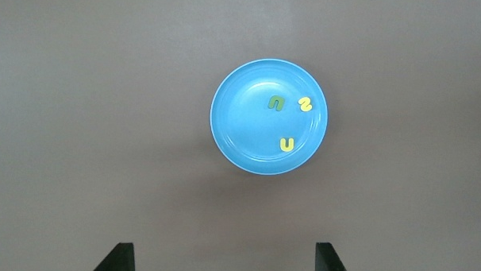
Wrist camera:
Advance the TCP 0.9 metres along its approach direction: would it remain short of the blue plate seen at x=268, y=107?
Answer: No.
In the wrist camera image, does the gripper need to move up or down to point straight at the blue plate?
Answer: up
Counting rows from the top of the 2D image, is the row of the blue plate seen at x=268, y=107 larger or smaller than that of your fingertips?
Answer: Smaller.
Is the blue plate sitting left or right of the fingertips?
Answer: right
